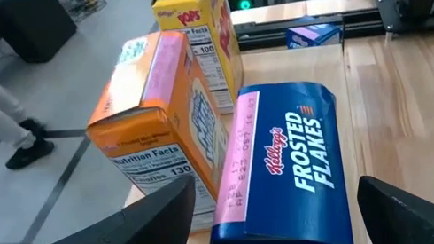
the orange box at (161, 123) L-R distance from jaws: Left by 0.052 meters.
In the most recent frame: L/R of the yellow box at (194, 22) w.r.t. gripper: Left.
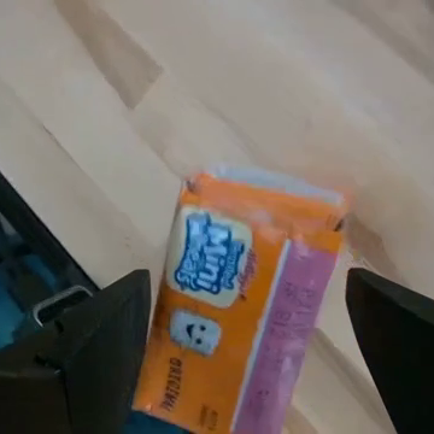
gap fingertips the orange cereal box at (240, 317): 0.014 meters.
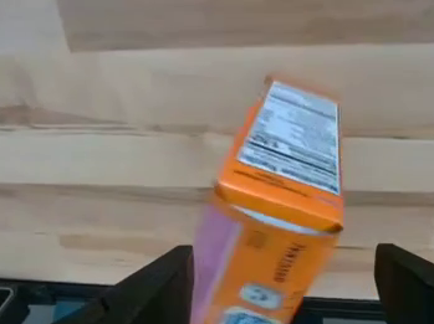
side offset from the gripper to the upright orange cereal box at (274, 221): Left by 0.004 meters.
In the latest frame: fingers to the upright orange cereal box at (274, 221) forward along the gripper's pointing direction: 0.015 meters.
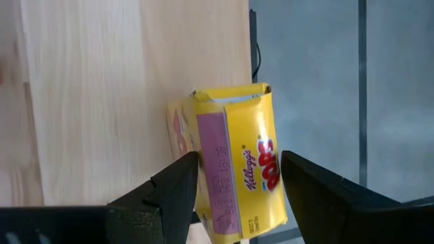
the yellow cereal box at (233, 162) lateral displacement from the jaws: Left by 0.005 meters.
